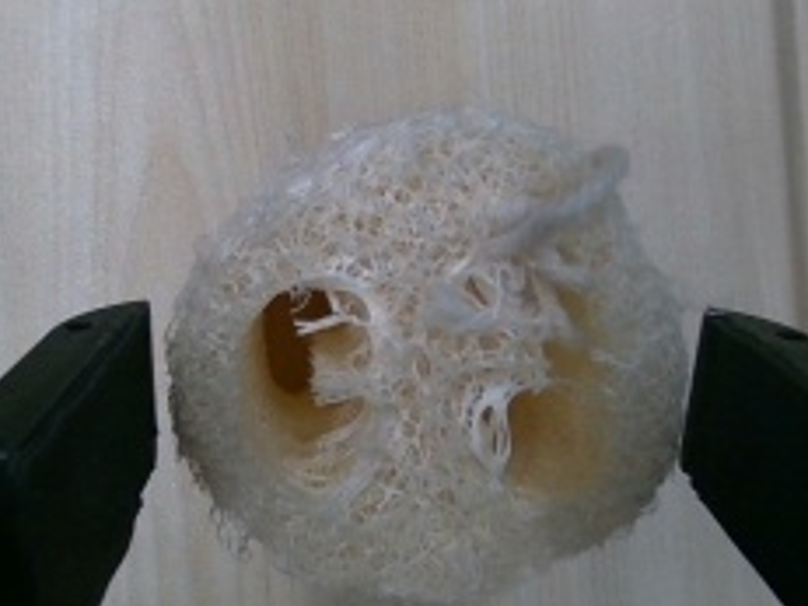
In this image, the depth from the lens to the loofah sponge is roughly four inches.
